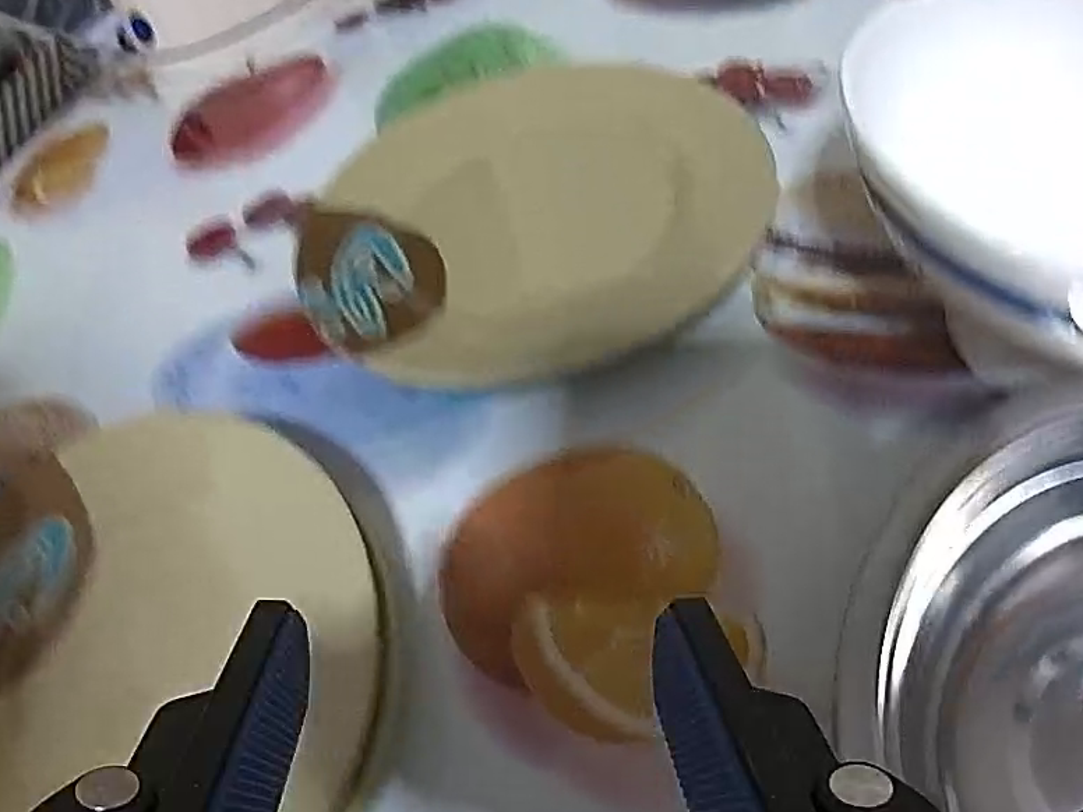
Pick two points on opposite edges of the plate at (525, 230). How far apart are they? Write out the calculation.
True span ≈ 14.7 cm
Opposite edges: (300, 287), (774, 163)
Apparent span = √((774 − 300)² + (287 − 163)²) = 490 px
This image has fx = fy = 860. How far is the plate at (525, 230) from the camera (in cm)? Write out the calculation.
Depth = focal length × true span ÷ apparent span = 860 × 14.7 ÷ 490 = 25.8 cm
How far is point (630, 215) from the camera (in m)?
0.25
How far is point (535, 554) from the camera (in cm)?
20.1
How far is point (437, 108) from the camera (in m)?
0.30
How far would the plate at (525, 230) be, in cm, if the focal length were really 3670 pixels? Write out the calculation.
Depth = focal length × true span ÷ apparent span = 3670 × 14.7 ÷ 490 = 110.1 cm
